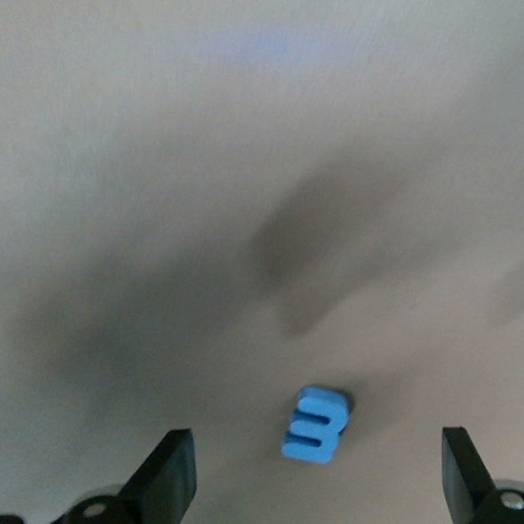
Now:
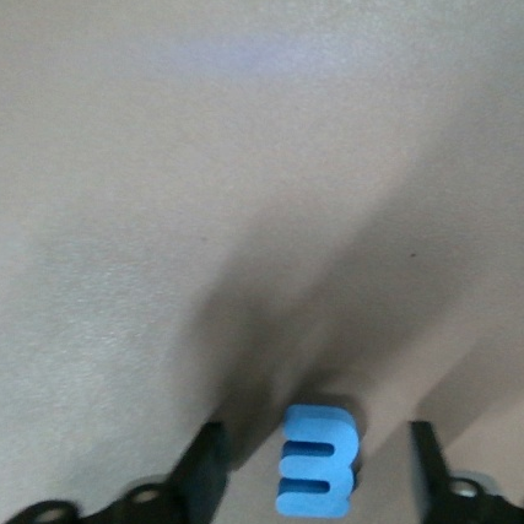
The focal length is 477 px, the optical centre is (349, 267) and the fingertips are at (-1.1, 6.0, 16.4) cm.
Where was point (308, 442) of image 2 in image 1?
[311, 414]
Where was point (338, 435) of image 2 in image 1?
[333, 411]
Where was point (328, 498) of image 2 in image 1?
[319, 450]
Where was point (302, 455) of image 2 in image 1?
[305, 421]
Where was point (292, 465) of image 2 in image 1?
[297, 427]
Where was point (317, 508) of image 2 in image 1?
[310, 455]
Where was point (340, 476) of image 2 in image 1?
[330, 438]
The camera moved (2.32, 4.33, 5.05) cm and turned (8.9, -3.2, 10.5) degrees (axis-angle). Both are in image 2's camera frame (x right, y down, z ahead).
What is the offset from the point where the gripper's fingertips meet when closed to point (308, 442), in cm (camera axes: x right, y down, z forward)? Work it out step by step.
In image 1: (311, 414)
Lens distortion: small
Corrected for the turn = (311, 414) rotated by (-8.9, 3.2, -10.5) degrees = (372, 502)
Shift in x = 372 − 308 = 64 px
Pixels from centre = 372 − 349 = 23 px
Depth = (focal length × move right − pixels from centre × move ahead) ÷ shift = (477 × 2.32 − 23 × 5.05) ÷ 64 = (1106.64 − 116.15) ÷ 64 = 990.49 ÷ 64 = 15.5 cm
Right of the camera = (x − centre x) × depth ÷ focal length = (308 − 349) × 15.5 ÷ 477 = -1.3 cm
Down from the camera = (y − centre y) × depth ÷ focal length = (442 − 267) × 15.5 ÷ 477 = 5.7 cm
From the fingertips = (right, down, depth) − fingertips = (-1.3, 5.7, 15.5) − (-1.1, 6.0, 16.4) = (-0.2, -0.3, -0.9) cm
If I closed now, would that point be between the fingertips? yes
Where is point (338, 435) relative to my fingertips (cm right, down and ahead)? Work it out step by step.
In image 1: (333, 411)
Lens distortion: small
Corrected for the turn = (333, 411) rotated by (-8.9, 3.2, -10.5) degrees = (395, 494)
Shift in y = 494 − 435 = 59 px
Pixels from centre = 494 − 267 = 227 px
Depth = (focal length × move down − pixels from centre × move ahead) ÷ shift = (477 × 4.33 − 227 × 5.05) ÷ 59 = (2065.41 − 1146.35) ÷ 59 = 919.06 ÷ 59 = 15.6 cm
Right of the camera = (x − centre x) × depth ÷ focal length = (338 − 349) × 15.6 ÷ 477 = -0.4 cm
Down from the camera = (y − centre y) × depth ÷ focal length = (435 − 267) × 15.6 ÷ 477 = 5.5 cm
From the fingertips = (right, down, depth) − fingertips = (-0.4, 5.5, 15.6) − (-1.1, 6.0, 16.4) = (0.7, -0.5, -0.8) cm
If I closed now, would that point be between the fingertips? yes
